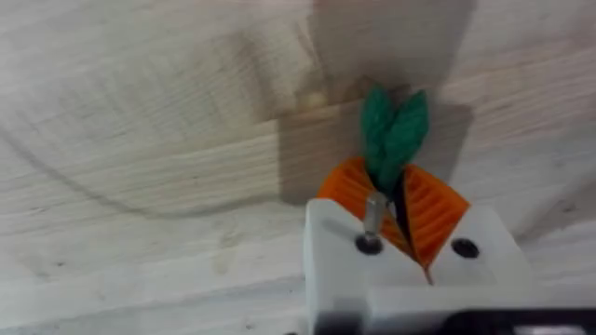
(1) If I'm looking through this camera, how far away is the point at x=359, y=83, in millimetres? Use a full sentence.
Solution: The distance from the camera to the point at x=359, y=83 is 157 mm.
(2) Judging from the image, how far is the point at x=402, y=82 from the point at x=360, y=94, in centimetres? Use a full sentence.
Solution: A string stretched from the point at x=402, y=82 to the point at x=360, y=94 would measure 2.0 cm.
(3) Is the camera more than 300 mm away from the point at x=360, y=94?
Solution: no
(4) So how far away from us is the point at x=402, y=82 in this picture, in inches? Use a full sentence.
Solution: From the viewpoint of this photo, the point at x=402, y=82 is 6.2 in away.
